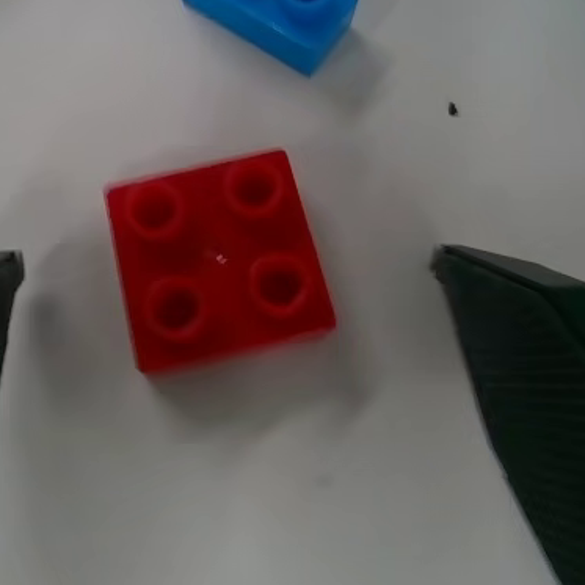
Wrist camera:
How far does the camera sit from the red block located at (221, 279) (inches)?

Around 4.0 in.

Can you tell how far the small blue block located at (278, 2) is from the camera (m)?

It's roughly 0.128 m from the lens.

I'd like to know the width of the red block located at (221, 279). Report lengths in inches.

1.3 in, roughly.

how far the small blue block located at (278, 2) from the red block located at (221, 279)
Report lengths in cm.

Close to 6.2 cm.

